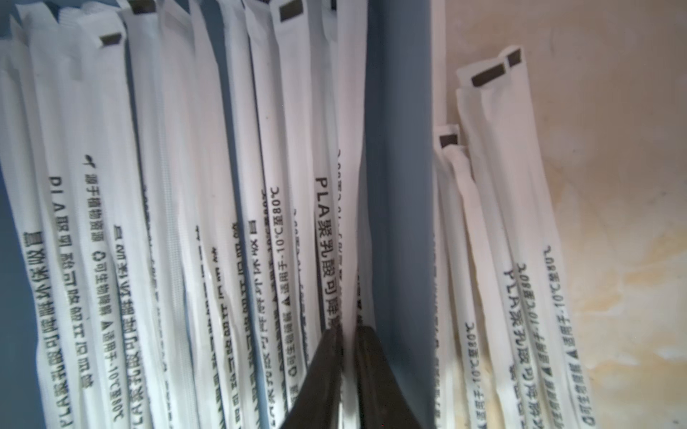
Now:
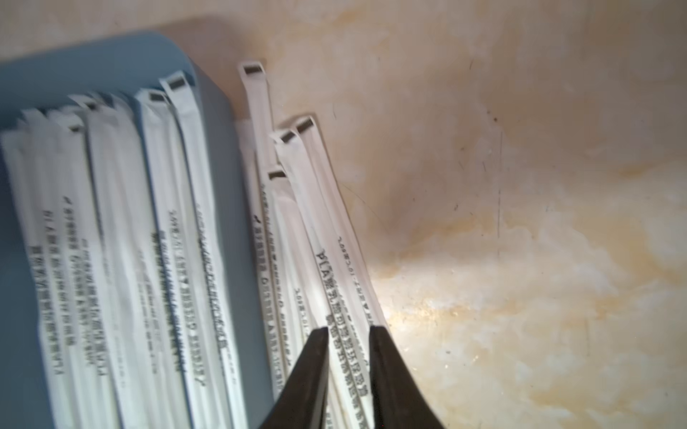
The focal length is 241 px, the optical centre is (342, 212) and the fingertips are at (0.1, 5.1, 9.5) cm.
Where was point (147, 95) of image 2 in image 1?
out of view
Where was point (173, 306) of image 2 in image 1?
[263, 339]
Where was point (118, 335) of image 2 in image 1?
[167, 379]
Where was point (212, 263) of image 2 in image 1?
[340, 271]
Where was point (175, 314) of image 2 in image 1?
[265, 351]
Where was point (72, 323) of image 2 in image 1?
[92, 353]
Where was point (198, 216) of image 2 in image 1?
[317, 199]
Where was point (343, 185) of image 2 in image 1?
[551, 163]
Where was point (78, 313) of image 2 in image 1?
[103, 342]
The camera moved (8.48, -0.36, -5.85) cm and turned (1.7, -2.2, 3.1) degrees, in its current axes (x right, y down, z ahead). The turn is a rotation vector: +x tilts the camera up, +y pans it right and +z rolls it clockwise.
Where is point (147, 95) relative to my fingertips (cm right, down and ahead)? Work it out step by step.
Match in image 1: out of view, so can't triangulate
Estimated depth ~ 14.7 cm
Right of the camera ~ -11.9 cm
Down from the camera ~ -6.7 cm
From the fingertips = (right, down, depth) - fingertips = (-11.9, -6.7, 14.7) - (0.1, 5.1, 9.5) = (-12.0, -11.8, 5.2) cm
Between the fingers? no
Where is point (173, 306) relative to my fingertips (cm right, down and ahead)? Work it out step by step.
Match in image 1: (263, 339)
Lens distortion: small
Without the rotation = (263, 339) rotated by (-1.7, 2.2, -3.1) degrees = (279, 351)
Parallax in x = 279 - 173 = 106 px
Pixels from centre = 279 - 342 = -63 px
Depth = (focal length * move right - pixels from centre * move ahead) / parallax = (241 * 8.48 - (-63) * (-5.85)) / 106 = (2043.68 - 368.55) / 106 = 1675.13 / 106 = 15.8 cm
Right of the camera ~ -11.1 cm
Down from the camera ~ 5.8 cm
From the fingertips = (right, down, depth) - fingertips = (-11.1, 5.8, 15.8) - (0.1, 5.1, 9.5) = (-11.2, 0.7, 6.3) cm
Between the fingers? no
